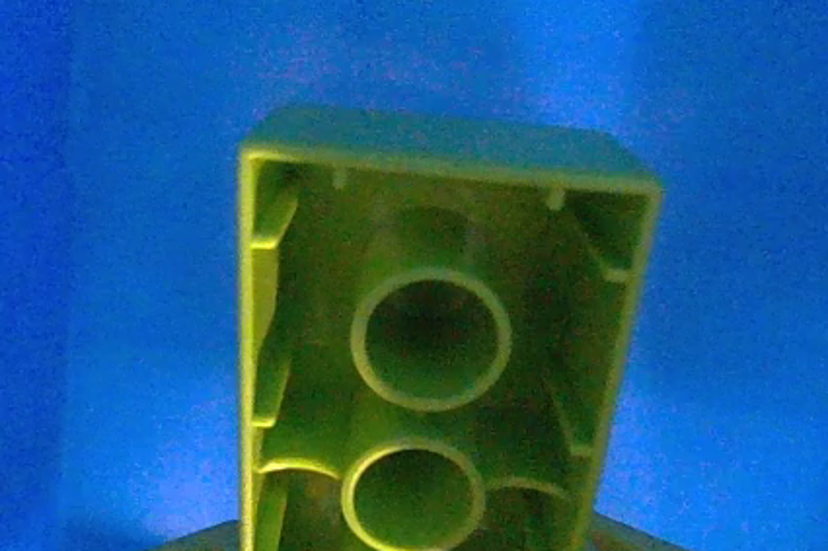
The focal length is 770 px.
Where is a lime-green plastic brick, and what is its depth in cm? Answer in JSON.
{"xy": [441, 269], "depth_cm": 6.3}
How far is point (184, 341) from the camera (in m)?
0.118
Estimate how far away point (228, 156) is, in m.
0.113
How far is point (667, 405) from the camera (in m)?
0.117
